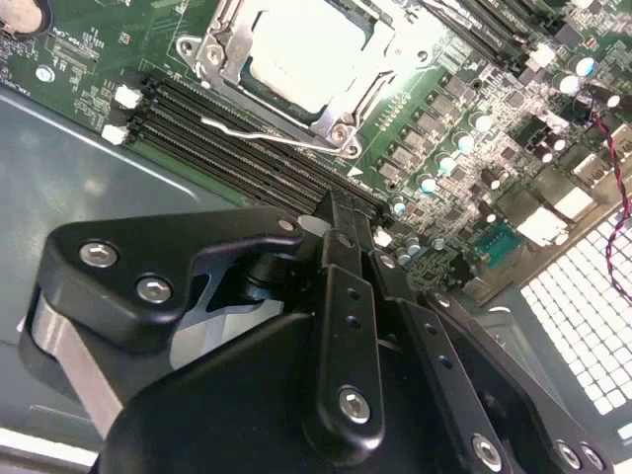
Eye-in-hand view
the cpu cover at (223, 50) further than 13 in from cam no
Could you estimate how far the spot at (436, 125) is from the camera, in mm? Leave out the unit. 194
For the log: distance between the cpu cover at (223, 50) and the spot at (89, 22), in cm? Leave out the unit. 6
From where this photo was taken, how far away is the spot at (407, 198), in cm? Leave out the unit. 23
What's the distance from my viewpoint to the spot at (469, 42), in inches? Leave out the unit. 7
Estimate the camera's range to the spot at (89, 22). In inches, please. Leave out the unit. 7
